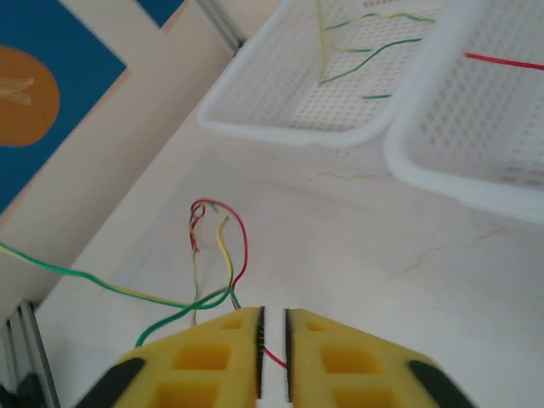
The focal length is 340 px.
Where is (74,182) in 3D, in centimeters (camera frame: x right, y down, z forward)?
(-38.6, -4.3, 65.4)

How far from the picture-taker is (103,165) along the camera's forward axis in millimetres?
683

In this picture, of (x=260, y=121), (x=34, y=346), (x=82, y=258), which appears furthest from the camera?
(x=82, y=258)

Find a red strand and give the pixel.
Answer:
[274,357]

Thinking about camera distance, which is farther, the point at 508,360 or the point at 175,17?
the point at 175,17

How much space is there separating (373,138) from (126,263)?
1.417ft

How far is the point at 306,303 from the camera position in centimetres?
31.0

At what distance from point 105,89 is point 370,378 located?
2.407 ft

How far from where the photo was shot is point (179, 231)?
48.5 centimetres

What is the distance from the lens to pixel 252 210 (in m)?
0.423

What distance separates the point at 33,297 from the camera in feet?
2.145

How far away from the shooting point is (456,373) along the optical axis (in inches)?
8.69

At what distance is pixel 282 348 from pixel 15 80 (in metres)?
0.617

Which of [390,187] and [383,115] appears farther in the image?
[390,187]

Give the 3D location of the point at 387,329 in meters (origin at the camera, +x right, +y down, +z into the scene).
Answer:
(0.091, 0.098, 0.259)

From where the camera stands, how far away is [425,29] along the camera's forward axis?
1.356 ft

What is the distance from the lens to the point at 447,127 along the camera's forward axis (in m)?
0.245

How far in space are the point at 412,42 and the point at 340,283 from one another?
1.043ft
